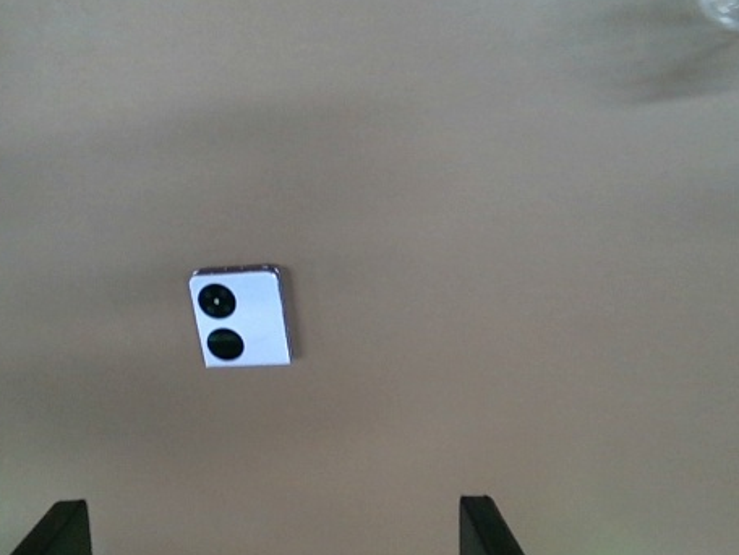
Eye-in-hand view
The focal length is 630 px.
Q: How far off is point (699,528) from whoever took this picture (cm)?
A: 57.1 cm
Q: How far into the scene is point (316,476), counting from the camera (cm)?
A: 57.7 cm
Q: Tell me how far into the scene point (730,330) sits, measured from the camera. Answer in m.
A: 0.498 m
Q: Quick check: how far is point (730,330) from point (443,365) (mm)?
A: 217 mm
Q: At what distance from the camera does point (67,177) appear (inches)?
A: 18.9 in
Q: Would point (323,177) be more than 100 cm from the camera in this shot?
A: No
